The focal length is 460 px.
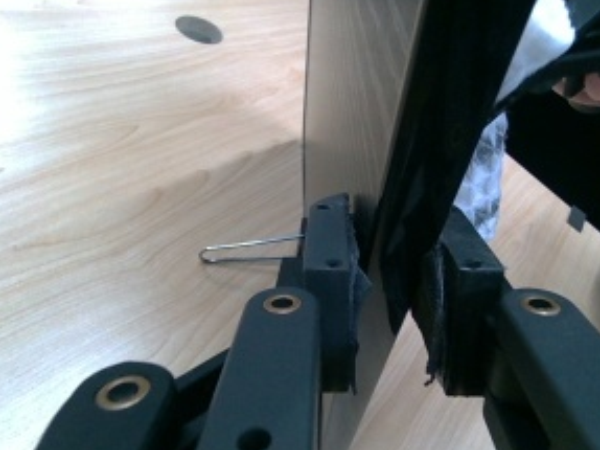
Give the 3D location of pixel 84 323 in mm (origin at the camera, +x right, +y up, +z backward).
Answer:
(-117, -54, -258)

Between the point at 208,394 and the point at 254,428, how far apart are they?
23mm

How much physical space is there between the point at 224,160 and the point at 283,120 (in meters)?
0.091

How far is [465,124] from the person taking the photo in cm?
6.8

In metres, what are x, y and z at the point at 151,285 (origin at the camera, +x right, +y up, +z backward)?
(-0.090, -0.037, -0.286)

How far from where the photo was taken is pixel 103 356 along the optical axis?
250 mm

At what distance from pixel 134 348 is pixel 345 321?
209 mm

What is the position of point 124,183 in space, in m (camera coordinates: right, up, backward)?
(-0.122, 0.029, -0.328)

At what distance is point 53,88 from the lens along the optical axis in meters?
0.360

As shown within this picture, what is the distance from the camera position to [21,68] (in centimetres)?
36.1

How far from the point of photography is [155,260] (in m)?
0.298

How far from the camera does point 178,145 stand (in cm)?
37.0

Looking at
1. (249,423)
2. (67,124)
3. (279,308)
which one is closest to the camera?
(249,423)

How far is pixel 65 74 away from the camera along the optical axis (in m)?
0.374

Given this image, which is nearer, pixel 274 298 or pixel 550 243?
pixel 274 298

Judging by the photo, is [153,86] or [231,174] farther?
[153,86]

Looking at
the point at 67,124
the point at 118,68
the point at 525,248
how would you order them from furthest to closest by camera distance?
the point at 525,248, the point at 118,68, the point at 67,124

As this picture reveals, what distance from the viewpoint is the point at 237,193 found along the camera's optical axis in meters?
0.359

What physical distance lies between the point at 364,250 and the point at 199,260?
230mm

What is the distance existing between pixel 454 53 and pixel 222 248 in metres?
0.272

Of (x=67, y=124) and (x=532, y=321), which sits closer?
(x=532, y=321)

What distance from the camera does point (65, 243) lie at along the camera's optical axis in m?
0.284

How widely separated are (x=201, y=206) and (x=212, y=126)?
0.092m
